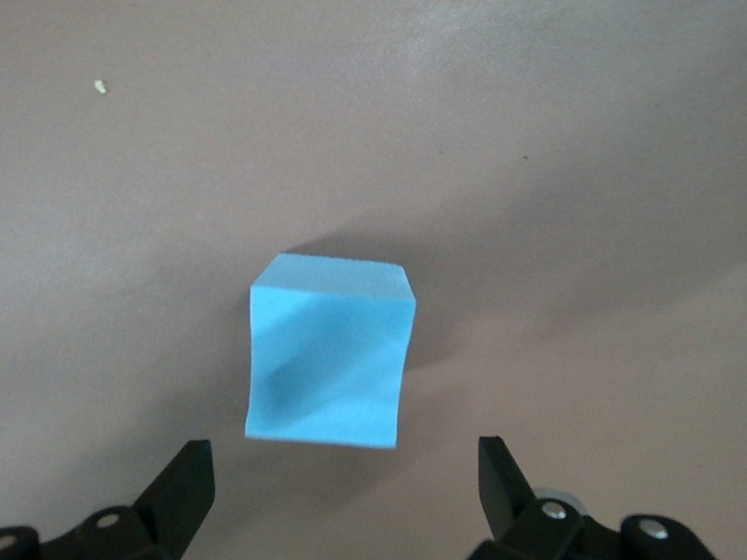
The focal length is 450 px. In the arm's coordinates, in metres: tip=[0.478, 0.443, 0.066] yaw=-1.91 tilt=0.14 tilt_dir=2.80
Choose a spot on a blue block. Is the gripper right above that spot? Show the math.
Blue block: pixel (330, 320)
Going straight down, the gripper lands at: (346, 446)
Offset right in the picture ≈ -0.004 m
Offset up in the picture ≈ 0.050 m
Picture right, in the arm's axes = (cos(yaw), sin(yaw)) = (cos(-1.91), sin(-1.91)) = (-0.333, -0.943)
Picture up, in the arm's axes = (-sin(yaw), cos(yaw)) = (0.943, -0.333)
Move = offset right × picture right + offset up × picture up = -0.004 × (-0.333, -0.943) + 0.050 × (0.943, -0.333) = (0.048, -0.013) m
New position = tip + move = (0.478, 0.443) + (0.048, -0.013) = (0.526, 0.430) m
Length of the move = √(0.048² + (-0.013)²) = 0.050 m
Lined up (within 0.02 m)? 0.050 ≥ 0.02, so no
